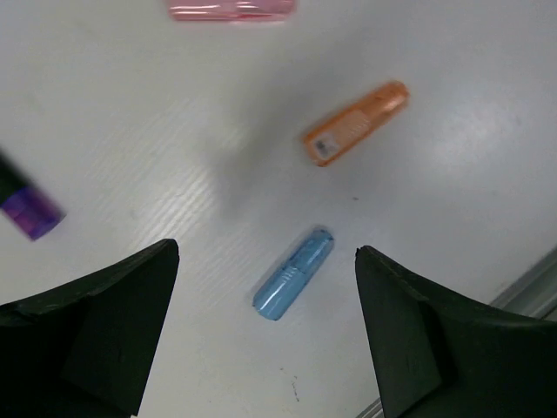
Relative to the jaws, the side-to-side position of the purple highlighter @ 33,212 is 17.2cm left.
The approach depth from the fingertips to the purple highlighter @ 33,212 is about 7.2cm.
